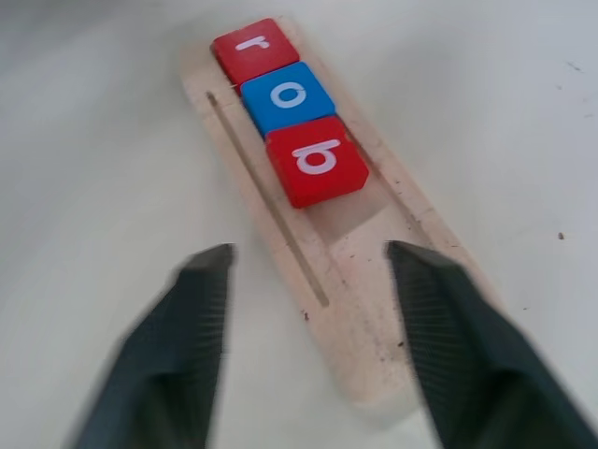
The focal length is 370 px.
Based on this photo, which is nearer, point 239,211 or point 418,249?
point 418,249

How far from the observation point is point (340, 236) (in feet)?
0.45

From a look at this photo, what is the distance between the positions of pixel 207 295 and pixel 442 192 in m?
0.11

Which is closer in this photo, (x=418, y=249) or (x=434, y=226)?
(x=418, y=249)

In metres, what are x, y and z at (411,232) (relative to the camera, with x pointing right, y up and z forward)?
(0.044, -0.003, 0.137)

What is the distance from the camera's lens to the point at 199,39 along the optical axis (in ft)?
0.61

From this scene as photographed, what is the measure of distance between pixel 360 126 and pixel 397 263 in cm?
8.0

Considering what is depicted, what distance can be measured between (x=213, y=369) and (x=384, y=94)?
0.14 m

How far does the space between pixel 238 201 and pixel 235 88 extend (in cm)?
5.4

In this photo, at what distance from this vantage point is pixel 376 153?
15.0 cm

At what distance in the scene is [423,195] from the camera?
14.2 cm

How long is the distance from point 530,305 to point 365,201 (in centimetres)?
6.8

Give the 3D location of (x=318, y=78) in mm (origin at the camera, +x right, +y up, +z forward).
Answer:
(11, 67, 168)

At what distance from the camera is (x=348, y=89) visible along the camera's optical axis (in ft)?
0.56

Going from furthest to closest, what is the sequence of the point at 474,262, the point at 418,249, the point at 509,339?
1. the point at 474,262
2. the point at 418,249
3. the point at 509,339

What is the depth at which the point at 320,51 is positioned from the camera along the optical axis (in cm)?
17.9

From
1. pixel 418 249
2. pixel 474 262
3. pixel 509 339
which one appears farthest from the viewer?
pixel 474 262

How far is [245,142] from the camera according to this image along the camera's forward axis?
0.509 feet

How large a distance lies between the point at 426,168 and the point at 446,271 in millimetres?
85

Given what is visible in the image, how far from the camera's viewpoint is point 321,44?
0.18 m

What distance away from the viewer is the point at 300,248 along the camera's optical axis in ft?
0.44

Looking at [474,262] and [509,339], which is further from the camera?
[474,262]

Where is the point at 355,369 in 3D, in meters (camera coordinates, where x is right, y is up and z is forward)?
(0.019, -0.046, 0.116)
